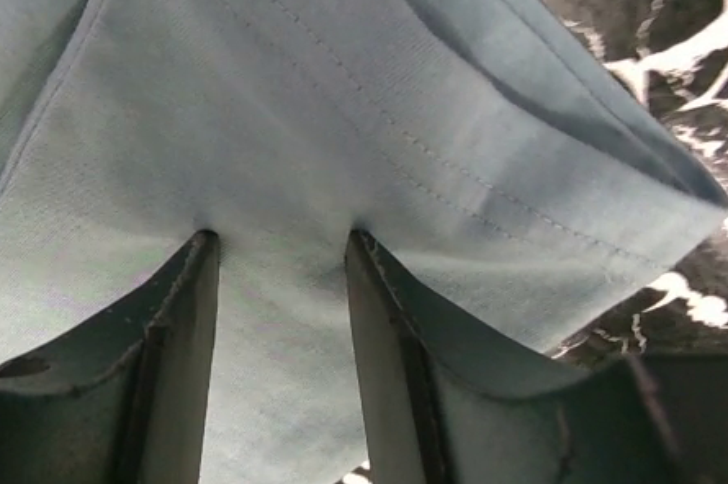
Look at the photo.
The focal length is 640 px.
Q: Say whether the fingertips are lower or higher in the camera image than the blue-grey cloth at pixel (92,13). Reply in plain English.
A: The fingertips are lower in the camera image.
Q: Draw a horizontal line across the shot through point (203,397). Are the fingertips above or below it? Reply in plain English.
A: In the shot, the fingertips are above point (203,397).
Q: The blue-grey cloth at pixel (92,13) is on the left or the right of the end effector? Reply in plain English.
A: Left!
